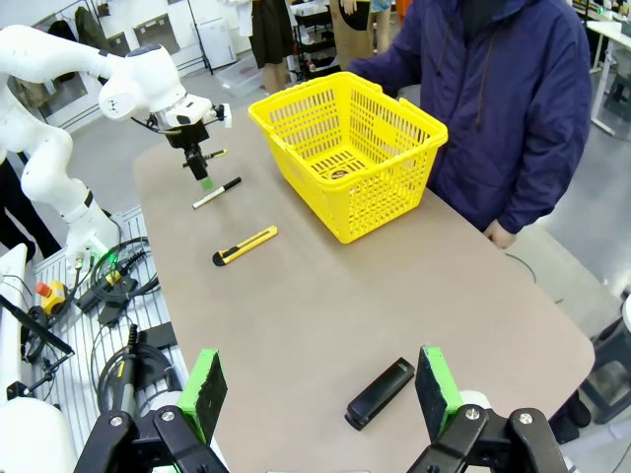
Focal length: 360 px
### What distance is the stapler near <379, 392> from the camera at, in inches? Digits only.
18.0

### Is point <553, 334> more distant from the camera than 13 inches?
yes

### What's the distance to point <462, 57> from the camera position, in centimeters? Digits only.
57.0

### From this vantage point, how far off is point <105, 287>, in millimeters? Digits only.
863

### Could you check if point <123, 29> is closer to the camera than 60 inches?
no

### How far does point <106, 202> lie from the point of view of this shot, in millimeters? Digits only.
2411

